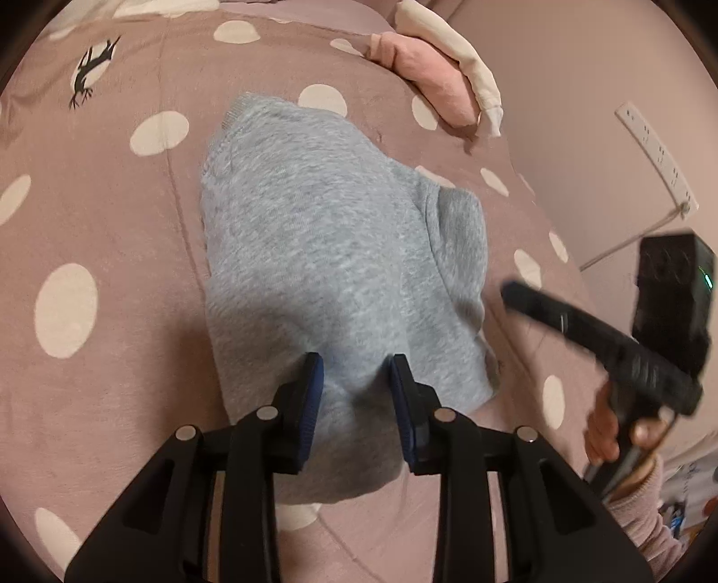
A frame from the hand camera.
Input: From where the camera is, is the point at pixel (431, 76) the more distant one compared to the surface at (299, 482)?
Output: Yes
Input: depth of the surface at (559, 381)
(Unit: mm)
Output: 277 millimeters
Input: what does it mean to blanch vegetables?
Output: boil them briefly, then chill in ice water
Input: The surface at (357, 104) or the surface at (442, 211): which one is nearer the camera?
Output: The surface at (442, 211)
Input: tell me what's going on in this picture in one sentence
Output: a black two-jawed gripper is over a piece of grey clothing on a pink bed with pale spots, while a hand holds another black device off to the right.
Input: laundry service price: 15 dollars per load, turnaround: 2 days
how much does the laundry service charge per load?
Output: it charges 15 dollars per load.
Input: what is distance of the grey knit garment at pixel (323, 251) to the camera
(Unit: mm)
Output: 128 millimeters
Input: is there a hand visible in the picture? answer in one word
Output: yes
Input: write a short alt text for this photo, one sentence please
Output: a black gripper reaches toward a grey garment lying on a spotted pink bedspread.
